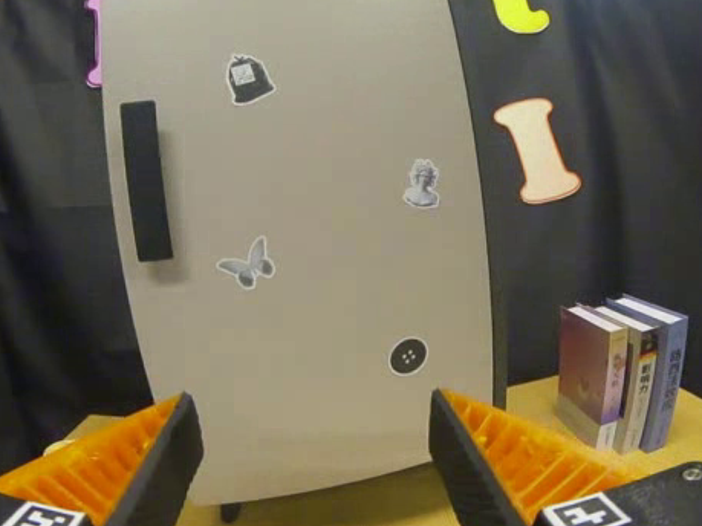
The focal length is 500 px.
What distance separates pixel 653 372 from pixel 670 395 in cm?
5.1

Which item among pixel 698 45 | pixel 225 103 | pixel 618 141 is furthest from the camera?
pixel 618 141

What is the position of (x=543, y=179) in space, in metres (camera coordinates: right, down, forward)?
(0.499, -0.231, 1.208)

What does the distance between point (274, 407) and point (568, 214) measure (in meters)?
1.07

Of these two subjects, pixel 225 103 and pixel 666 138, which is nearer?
pixel 225 103

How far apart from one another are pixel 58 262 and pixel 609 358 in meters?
1.06

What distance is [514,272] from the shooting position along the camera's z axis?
1.21 m

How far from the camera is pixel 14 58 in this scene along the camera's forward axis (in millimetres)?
1006

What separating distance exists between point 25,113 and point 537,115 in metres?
1.32

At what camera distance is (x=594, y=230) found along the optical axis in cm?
120.6

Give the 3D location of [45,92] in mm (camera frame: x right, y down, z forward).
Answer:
(-772, -467, 1021)

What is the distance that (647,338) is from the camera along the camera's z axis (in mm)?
558

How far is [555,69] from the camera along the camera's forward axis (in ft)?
3.98

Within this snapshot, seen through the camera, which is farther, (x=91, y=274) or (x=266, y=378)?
(x=91, y=274)

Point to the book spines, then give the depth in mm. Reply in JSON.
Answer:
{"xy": [620, 372], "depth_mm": 594}

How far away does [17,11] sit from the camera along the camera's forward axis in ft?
3.34

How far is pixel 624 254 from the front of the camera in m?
1.20

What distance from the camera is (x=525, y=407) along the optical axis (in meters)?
0.84

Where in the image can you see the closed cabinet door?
[292,185]
